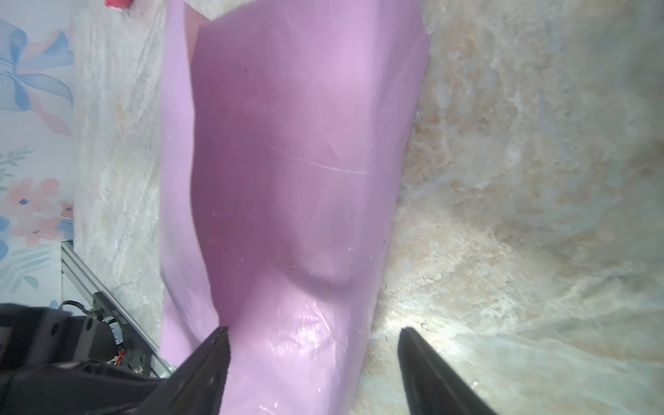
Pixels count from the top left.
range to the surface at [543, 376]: 13.3 centimeters.
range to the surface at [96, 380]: 11.9 centimeters.
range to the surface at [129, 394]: 12.4 centimeters.
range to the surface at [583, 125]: 11.8 centimeters.
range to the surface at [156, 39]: 29.6 centimeters.
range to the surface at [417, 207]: 15.9 centimeters.
